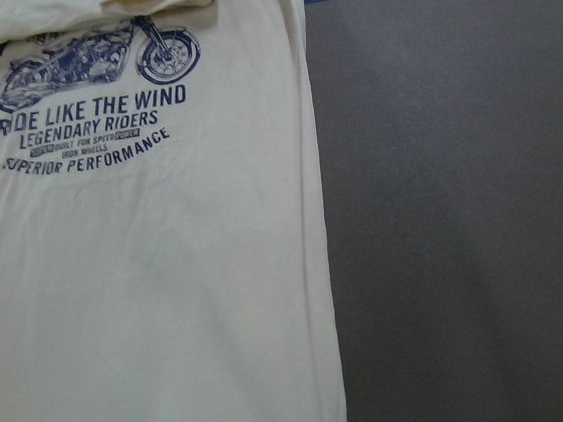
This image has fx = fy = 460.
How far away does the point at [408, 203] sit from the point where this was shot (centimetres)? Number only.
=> 29.2
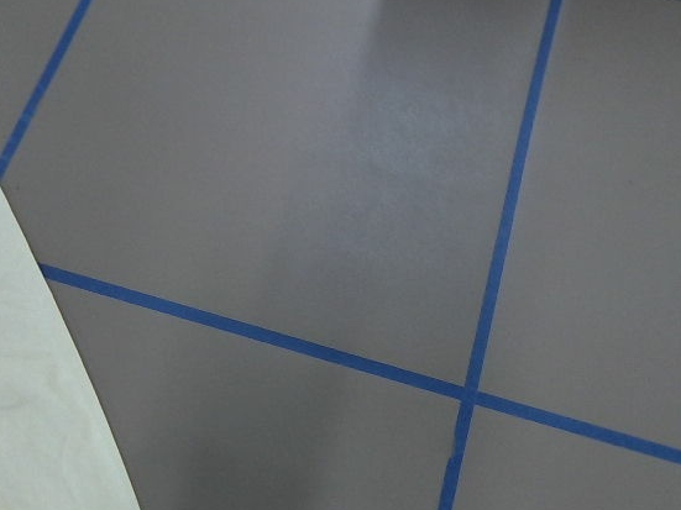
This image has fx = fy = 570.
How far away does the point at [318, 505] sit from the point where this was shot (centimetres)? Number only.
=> 39.0
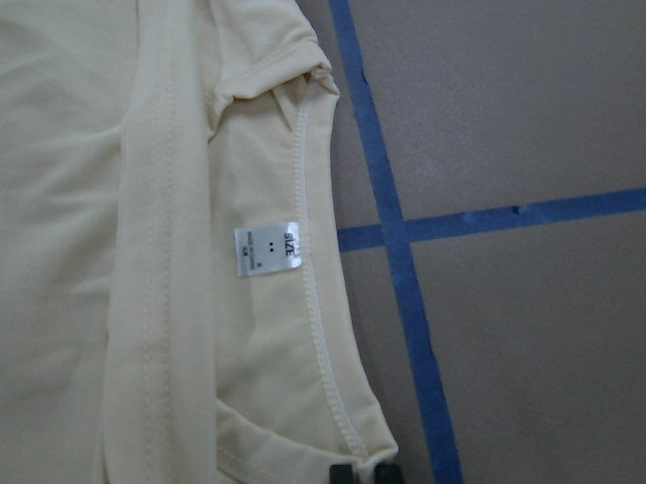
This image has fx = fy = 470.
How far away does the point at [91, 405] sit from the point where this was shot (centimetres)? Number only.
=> 16.1
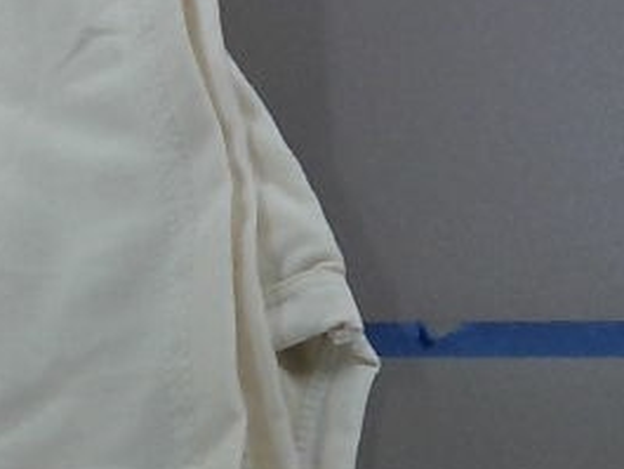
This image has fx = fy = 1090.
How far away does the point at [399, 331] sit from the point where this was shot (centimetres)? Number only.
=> 28.4
